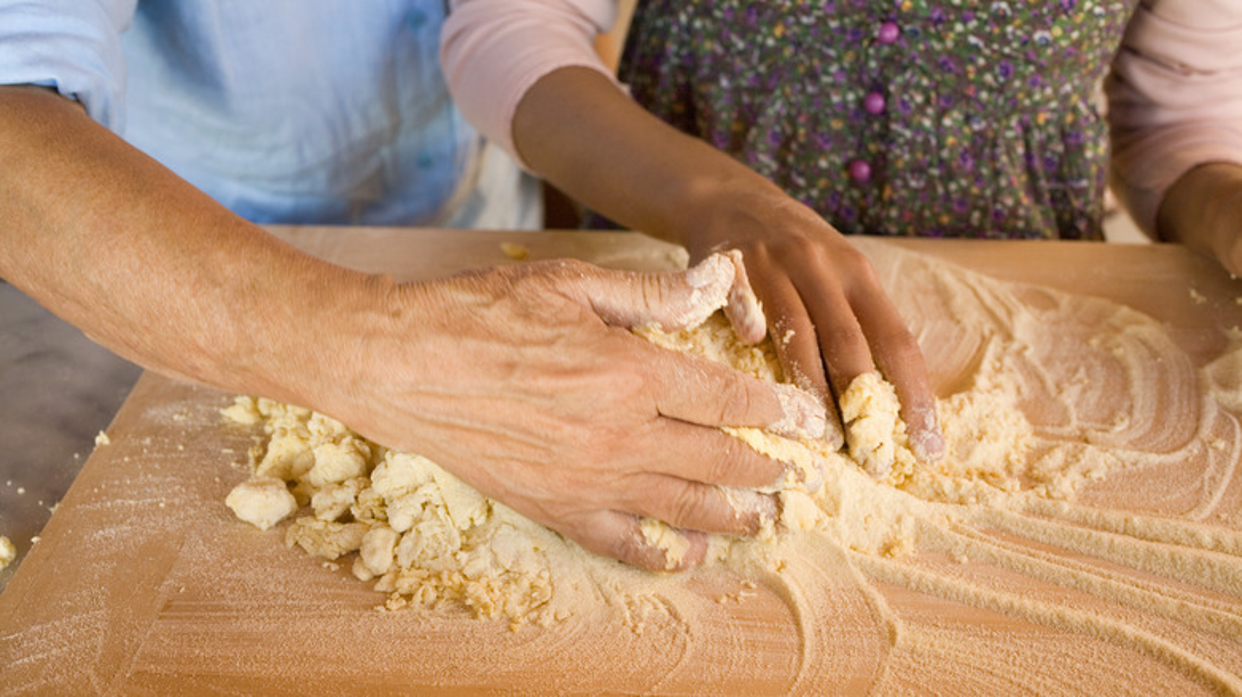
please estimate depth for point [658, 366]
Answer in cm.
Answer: roughly 42.3 cm
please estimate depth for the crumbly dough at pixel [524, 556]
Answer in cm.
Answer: roughly 45.6 cm
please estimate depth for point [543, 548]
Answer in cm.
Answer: roughly 45.9 cm
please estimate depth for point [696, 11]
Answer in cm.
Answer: roughly 65.9 cm
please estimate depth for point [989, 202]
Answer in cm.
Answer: roughly 67.1 cm
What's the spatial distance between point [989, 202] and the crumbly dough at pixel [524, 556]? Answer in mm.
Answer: roughly 352 mm
